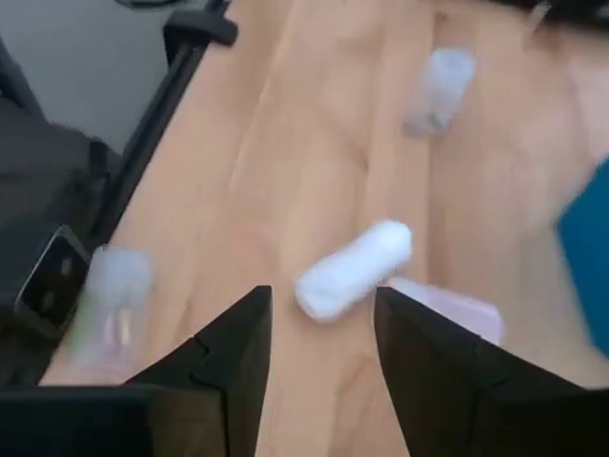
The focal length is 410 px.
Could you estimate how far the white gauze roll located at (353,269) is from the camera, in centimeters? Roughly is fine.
~23 cm

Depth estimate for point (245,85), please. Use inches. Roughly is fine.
~13 in

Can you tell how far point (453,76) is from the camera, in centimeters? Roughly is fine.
~29 cm

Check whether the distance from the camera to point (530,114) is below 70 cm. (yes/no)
Yes

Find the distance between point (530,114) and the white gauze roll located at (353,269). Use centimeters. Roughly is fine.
~25 cm

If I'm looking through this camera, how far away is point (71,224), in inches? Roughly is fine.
~9 in

